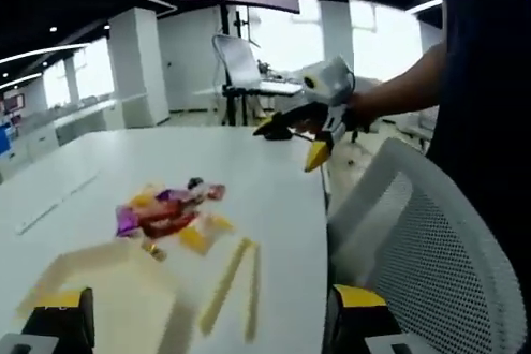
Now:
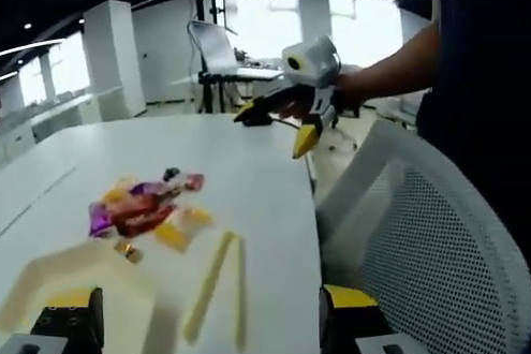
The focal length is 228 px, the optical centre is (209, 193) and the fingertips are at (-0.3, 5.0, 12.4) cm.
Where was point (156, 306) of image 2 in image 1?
[176, 300]
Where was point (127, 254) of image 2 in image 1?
[152, 253]
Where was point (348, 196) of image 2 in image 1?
[356, 211]
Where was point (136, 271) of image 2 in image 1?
[161, 269]
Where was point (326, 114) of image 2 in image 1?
[337, 131]
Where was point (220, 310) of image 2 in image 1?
[234, 307]
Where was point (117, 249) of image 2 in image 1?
[144, 248]
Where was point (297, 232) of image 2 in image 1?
[309, 241]
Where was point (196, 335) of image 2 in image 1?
[211, 328]
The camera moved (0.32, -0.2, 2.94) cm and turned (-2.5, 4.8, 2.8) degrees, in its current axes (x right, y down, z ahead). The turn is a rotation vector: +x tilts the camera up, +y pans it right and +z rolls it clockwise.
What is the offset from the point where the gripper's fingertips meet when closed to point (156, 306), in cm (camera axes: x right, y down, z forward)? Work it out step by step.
In image 1: (176, 300)
Lens distortion: too large to triangulate
Depth ~ 21.2 cm
Right of the camera ~ -5.5 cm
Down from the camera ~ 11.8 cm
From the fingertips = (right, down, depth) - fingertips = (-5.5, 11.8, 21.2) - (-0.3, 5.0, 12.4) = (-5.2, 6.8, 8.8) cm
Is that point where the fingertips would close? no
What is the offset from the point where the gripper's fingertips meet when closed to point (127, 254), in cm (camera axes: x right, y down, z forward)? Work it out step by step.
In image 1: (152, 253)
Lens distortion: small
With the camera's turn undone = (152, 253) rotated by (2.5, -4.8, -2.8) degrees = (135, 247)
Shift in x = 135 - 127 = 8 px, too small to triangulate
Depth ~ 26.6 cm
Right of the camera ~ -10.3 cm
Down from the camera ~ 7.7 cm
From the fingertips = (right, down, depth) - fingertips = (-10.3, 7.7, 26.6) - (-0.3, 5.0, 12.4) = (-10.0, 2.7, 14.2) cm
Is that point where the fingertips would close? no
